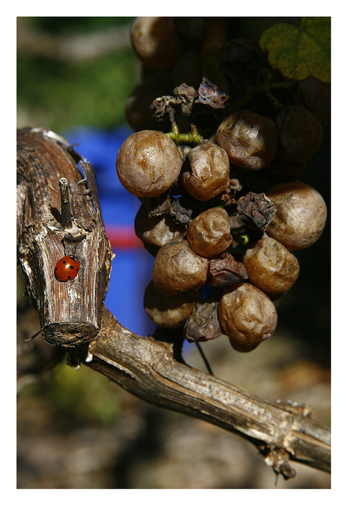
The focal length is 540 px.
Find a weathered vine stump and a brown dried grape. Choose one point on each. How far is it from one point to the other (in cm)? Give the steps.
Weathered vine stump: at (103, 336), depth ≈ 14.3 cm
Brown dried grape: at (148, 163), depth ≈ 12.1 cm
Gap in the image plane ≈ 4.4 cm
Depth gap = 14.3 - 12.1 = 2.2 cm
Total distance = √(gap in the image plane² + depth gap²) = √(4.4² + 2.2²) = 4.9 cm
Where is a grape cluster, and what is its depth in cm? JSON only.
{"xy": [219, 179], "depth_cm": 12.5}
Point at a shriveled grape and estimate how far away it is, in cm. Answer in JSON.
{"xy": [296, 215], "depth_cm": 12.9}
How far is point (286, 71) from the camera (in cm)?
13.8
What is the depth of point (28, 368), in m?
0.188
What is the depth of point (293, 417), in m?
0.157
